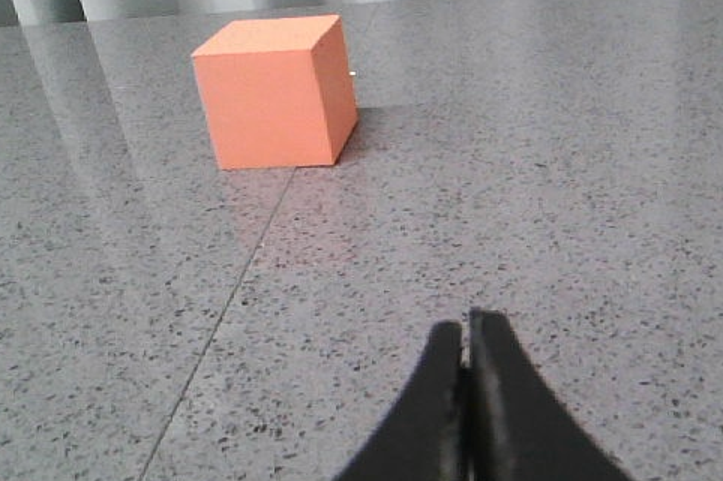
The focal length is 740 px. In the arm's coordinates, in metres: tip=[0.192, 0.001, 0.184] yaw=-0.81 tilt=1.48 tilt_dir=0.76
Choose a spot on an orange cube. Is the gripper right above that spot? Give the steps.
Orange cube: at (276, 92)
Going straight down, the gripper lands: below the picture
Error right in the picture ≈ -0.096 m
Error up in the picture ≈ 0.253 m
Picture right, in the arm's axes = (cos(yaw), sin(yaw)) = (cos(-0.81), sin(-0.81)) = (0.689, -0.724)
Picture up, in the arm's axes = (-sin(yaw), cos(yaw)) = (0.724, 0.689)
Move = error right · picture right + error up · picture up = -0.096 · (0.689, -0.724) + 0.253 · (0.724, 0.689) = (0.117, 0.244) m
Goal = tip + move = (0.192, 0.001) + (0.117, 0.244) = (0.309, 0.245) m
Length of the move = √(0.117² + 0.244²) = 0.271 m
Lined up (within 0.02 m)? 0.271 ≥ 0.02, so no
